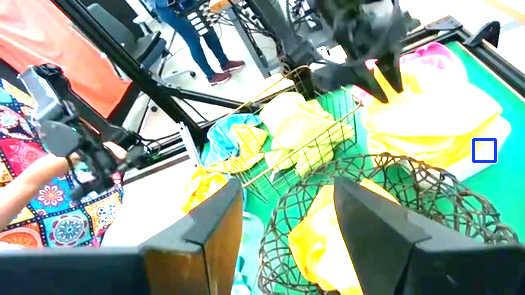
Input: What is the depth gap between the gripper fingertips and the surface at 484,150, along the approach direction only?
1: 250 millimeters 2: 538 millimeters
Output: 1
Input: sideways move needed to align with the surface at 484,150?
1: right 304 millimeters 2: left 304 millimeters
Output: 1
